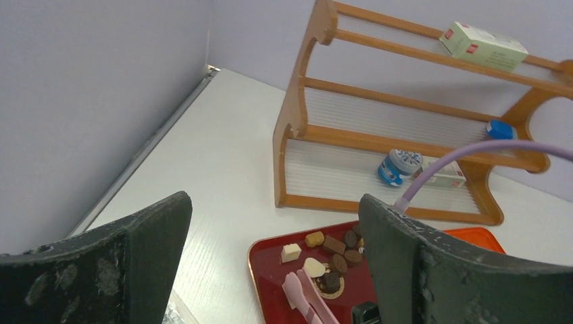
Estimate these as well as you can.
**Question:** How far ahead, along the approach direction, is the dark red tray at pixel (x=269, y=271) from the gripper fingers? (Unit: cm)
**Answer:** ~7.2 cm.

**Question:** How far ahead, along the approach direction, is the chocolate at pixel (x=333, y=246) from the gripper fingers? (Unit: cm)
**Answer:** ~12.0 cm.

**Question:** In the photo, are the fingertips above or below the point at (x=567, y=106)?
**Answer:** Below.

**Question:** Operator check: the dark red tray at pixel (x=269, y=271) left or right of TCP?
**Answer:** Left.

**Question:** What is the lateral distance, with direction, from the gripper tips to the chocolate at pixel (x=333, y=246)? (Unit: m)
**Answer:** 0.084 m to the right.

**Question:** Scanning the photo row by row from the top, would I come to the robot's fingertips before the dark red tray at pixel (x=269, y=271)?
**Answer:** Yes.

